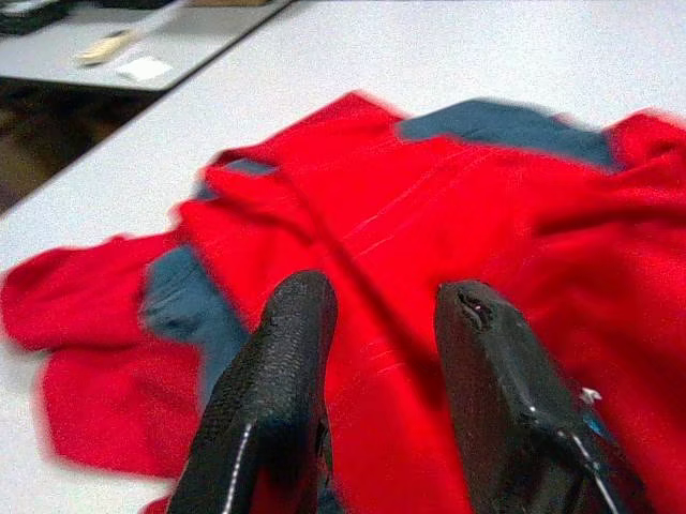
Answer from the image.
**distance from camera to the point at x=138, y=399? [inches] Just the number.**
11.0

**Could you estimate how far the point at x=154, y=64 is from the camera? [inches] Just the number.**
29.1

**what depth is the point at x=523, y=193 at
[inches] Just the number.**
9.8

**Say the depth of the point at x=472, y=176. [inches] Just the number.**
10.2

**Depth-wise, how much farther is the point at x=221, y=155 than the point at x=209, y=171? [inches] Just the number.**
3.3

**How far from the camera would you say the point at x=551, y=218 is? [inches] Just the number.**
9.7

